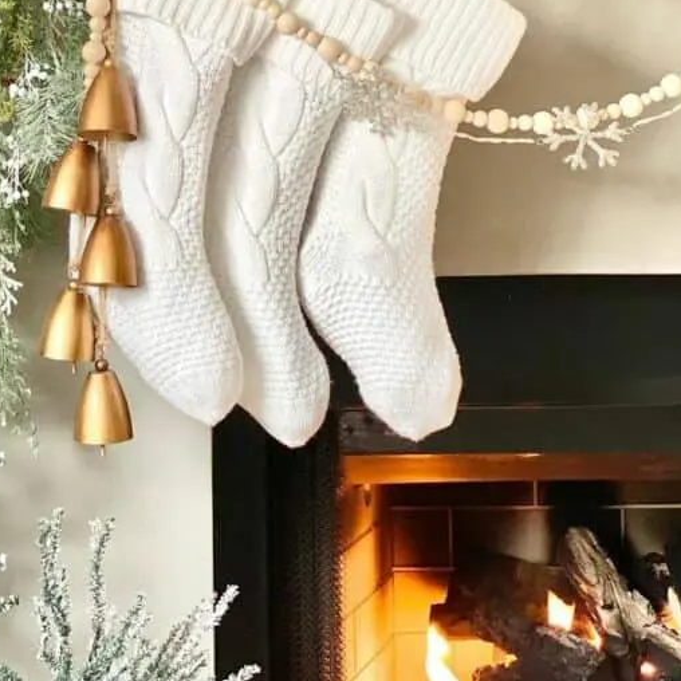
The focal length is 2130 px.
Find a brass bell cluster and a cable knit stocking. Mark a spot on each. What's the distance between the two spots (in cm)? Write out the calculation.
Brass bell cluster: at (95, 255), depth ~ 181.5 cm
Cable knit stocking: at (279, 180), depth ~ 186.4 cm
Gap across the image ~ 16.9 cm
Depth gap = 186.4 - 181.5 = 4.9 cm
Distance = sqrt(gap across the image**2 + depth gap**2) = sqrt(16.9**2 + 4.9**2) = 17.6 cm
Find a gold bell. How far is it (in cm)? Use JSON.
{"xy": [70, 329], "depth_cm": 184.0}
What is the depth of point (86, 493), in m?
2.03
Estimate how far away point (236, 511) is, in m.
2.08
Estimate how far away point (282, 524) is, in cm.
211.6
